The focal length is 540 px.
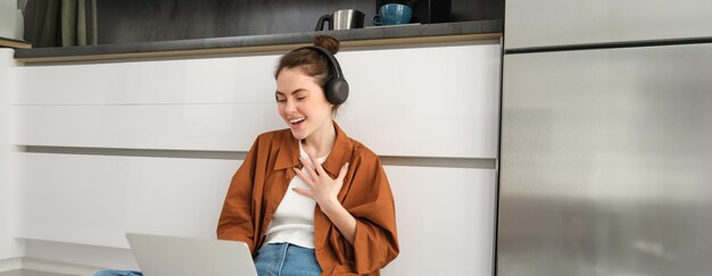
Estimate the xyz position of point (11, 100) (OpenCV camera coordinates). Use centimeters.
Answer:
(-112, -12, 177)

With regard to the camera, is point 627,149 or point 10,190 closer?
point 627,149

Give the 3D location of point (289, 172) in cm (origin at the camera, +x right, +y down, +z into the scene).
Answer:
(-15, 8, 122)

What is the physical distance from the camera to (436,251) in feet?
4.35

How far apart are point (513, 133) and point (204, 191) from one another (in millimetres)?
876

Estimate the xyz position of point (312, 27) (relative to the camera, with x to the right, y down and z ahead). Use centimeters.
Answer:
(-16, -41, 200)

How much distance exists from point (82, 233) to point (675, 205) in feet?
5.33

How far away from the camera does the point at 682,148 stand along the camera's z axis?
3.65ft

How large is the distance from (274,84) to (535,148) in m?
0.70

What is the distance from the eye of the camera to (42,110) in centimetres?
174

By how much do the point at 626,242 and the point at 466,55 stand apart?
54 centimetres

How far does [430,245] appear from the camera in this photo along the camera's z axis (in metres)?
1.33

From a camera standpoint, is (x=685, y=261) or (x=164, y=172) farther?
(x=164, y=172)

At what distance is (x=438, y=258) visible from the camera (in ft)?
4.35

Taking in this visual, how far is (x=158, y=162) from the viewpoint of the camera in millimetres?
1612

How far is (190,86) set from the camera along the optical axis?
61.8 inches

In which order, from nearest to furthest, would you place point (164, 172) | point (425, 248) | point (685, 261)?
point (685, 261) < point (425, 248) < point (164, 172)

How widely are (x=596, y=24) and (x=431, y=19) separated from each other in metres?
0.62

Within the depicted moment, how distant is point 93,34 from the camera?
2059 millimetres

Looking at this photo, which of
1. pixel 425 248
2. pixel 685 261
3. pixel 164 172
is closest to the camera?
pixel 685 261

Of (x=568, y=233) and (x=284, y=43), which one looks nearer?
(x=568, y=233)

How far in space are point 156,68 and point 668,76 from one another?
4.37ft

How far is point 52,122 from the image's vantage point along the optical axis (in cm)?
173
